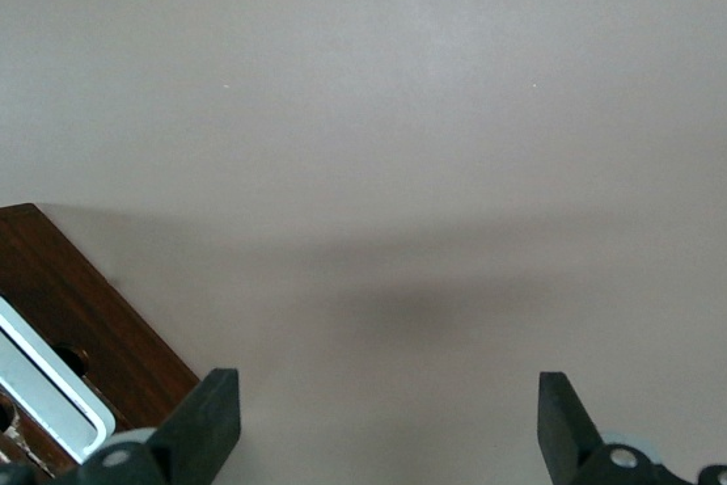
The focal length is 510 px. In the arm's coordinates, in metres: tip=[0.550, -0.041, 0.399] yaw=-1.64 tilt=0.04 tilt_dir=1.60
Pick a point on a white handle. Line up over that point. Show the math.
White handle: pixel (46, 389)
Spot straight below the gripper: (423, 174)
Error right in the picture ≈ -0.319 m
Error up in the picture ≈ -0.157 m
Picture right, in the arm's axes = (cos(yaw), sin(yaw)) = (cos(-1.64), sin(-1.64)) = (-0.069, -0.998)
Picture up, in the arm's axes = (-sin(yaw), cos(yaw)) = (0.998, -0.069)
Move = error right * picture right + error up * picture up = -0.319 * (-0.069, -0.998) + (-0.157) * (0.998, -0.069) = (-0.135, 0.329) m
Target = tip + move = (0.550, -0.041) + (-0.135, 0.329) = (0.415, 0.288) m
Distance to move = sqrt((-0.135)^2 + 0.329^2) = 0.356 m
Lined up before moving (within 0.02 m)? 0.356 >= 0.02, so no
